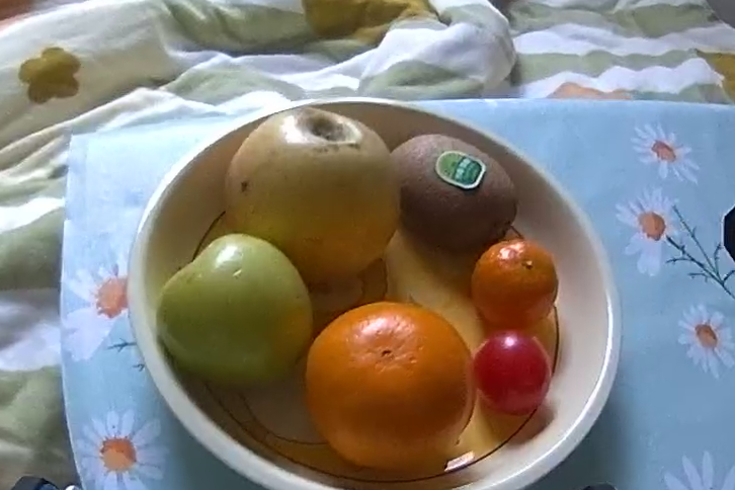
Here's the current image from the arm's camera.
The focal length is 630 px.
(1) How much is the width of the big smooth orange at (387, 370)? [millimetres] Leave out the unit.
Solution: 55
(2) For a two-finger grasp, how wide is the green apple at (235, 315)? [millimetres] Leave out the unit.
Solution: 53
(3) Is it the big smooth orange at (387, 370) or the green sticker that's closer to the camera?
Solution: big smooth orange
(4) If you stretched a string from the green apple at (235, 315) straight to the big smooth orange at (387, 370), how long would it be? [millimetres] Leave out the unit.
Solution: 53
